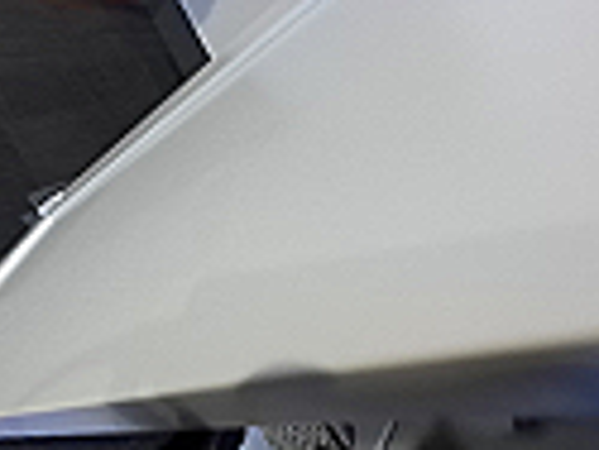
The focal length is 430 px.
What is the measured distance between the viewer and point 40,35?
2.741ft

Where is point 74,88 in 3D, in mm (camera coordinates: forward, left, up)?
(856, 448, 271)

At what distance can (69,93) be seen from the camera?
843 millimetres

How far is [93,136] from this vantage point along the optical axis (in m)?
0.854

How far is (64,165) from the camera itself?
0.793 meters

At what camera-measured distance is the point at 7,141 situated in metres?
0.730

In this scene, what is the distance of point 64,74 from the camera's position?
84.9 centimetres

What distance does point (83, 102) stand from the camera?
2.824ft

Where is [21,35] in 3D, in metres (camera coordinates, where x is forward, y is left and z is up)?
(0.807, 0.520, 0.354)

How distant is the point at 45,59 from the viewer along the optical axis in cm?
82.9

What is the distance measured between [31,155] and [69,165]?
0.219 feet
